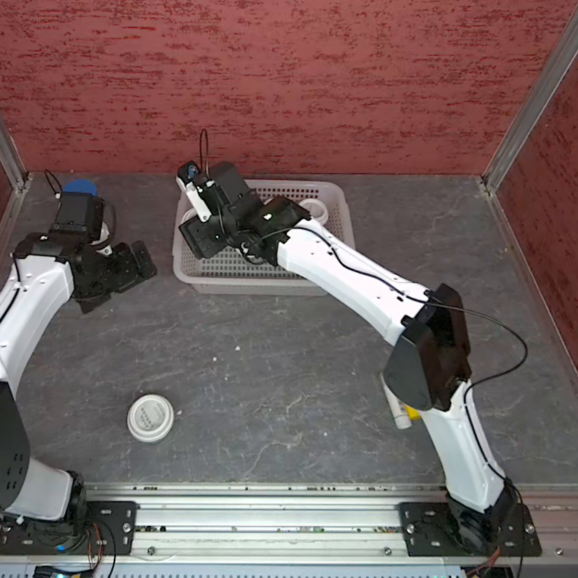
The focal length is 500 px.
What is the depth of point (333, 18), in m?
0.946
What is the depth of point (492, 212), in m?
1.219
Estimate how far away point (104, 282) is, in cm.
74.0
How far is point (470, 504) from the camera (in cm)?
64.1
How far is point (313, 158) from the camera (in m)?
1.235
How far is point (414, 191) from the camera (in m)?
1.221
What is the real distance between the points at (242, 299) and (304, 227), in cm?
42.0
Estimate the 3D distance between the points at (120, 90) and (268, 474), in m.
0.808
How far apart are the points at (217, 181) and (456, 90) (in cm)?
69.4
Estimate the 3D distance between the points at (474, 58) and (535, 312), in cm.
53.9
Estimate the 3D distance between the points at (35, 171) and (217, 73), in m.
0.548
